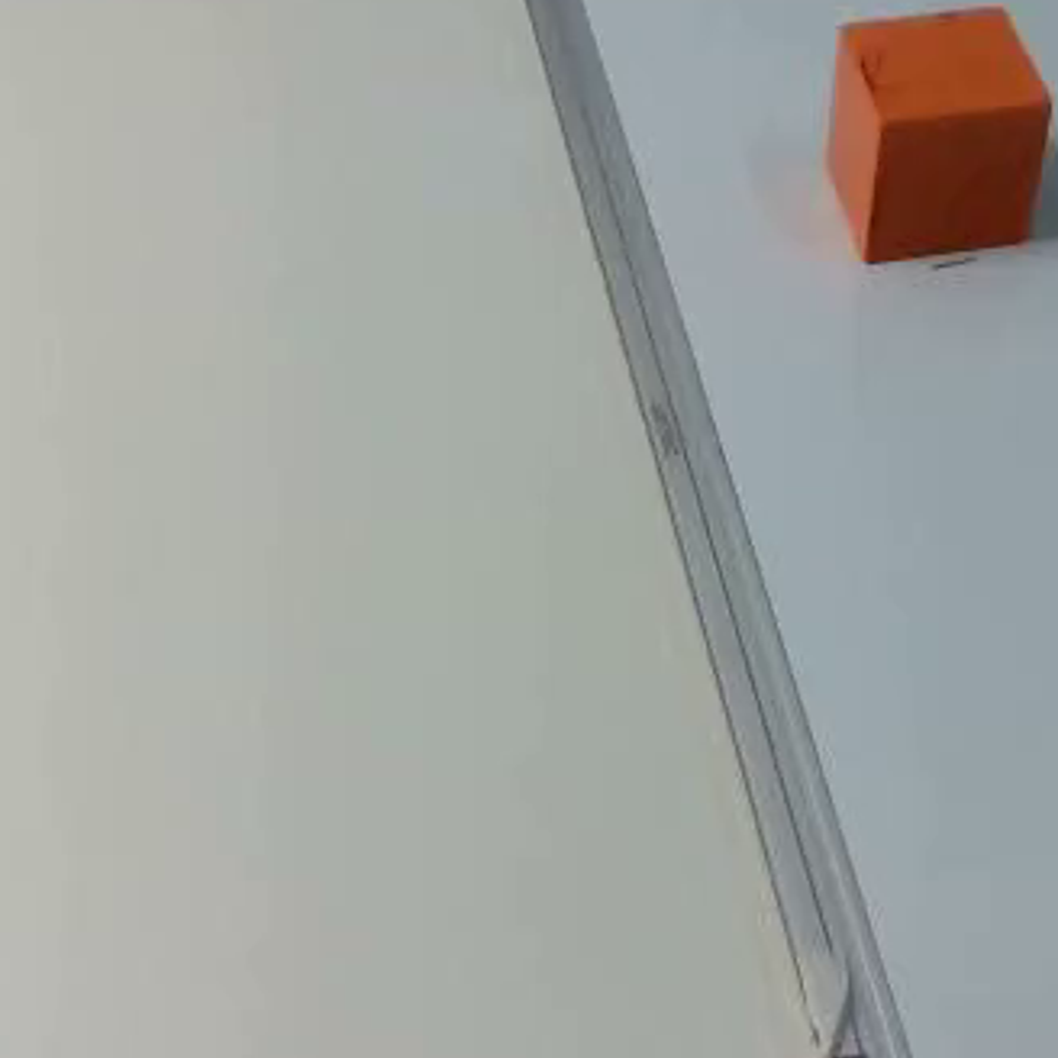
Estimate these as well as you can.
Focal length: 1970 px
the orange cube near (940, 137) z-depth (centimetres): 57.0
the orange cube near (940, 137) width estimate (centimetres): 6.7
